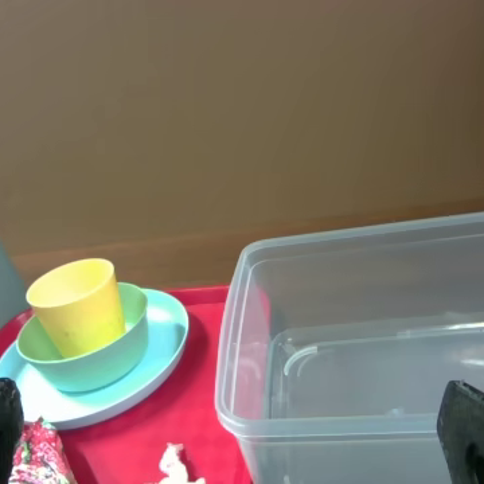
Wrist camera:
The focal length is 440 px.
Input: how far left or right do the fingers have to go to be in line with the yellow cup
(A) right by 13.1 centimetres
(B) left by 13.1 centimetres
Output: B
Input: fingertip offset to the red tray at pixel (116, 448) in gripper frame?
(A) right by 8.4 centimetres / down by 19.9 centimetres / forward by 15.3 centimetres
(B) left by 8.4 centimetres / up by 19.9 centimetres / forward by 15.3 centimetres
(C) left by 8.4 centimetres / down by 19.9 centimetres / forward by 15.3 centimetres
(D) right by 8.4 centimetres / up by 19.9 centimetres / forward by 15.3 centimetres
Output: C
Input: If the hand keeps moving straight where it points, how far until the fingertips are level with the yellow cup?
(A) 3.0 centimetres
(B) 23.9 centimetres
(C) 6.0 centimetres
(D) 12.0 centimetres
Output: B
